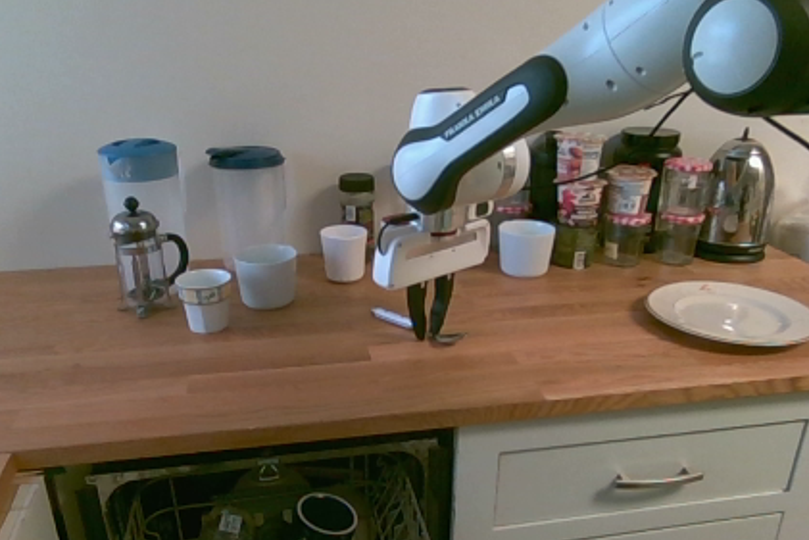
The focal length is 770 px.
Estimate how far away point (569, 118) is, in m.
0.77
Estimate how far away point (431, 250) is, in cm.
105.9
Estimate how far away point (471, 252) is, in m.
1.11
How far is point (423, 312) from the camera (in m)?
1.10
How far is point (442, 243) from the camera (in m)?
1.07
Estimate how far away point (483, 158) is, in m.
0.82
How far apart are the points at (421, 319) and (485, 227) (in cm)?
16.0
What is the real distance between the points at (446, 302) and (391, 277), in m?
0.14
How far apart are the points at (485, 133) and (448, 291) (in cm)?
34.6
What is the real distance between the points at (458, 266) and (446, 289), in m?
0.04
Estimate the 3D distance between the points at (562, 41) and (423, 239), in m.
0.34
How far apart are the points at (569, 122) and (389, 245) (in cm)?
30.9
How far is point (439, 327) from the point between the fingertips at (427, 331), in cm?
1.8
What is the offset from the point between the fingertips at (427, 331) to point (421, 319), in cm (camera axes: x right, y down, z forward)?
-1.0, -1.6, -3.5
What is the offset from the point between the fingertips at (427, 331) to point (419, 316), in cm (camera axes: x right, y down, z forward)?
-1.3, -2.1, -4.1
